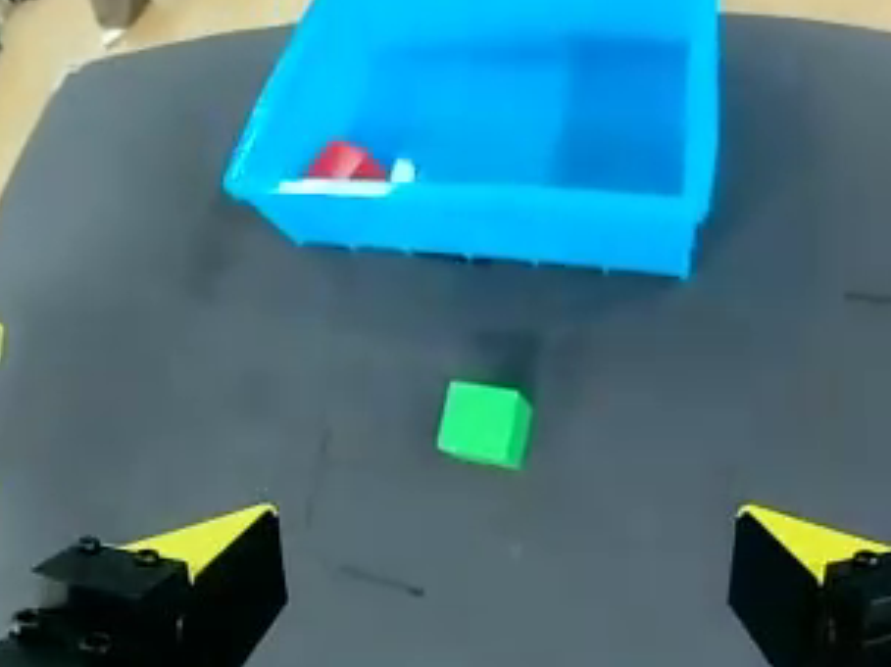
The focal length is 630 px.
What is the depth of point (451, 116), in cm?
35.2
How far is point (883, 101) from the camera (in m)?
0.299
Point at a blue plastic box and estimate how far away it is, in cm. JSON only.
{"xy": [539, 74], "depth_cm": 35.0}
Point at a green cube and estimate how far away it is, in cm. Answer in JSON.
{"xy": [486, 418], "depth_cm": 25.2}
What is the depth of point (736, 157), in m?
0.305
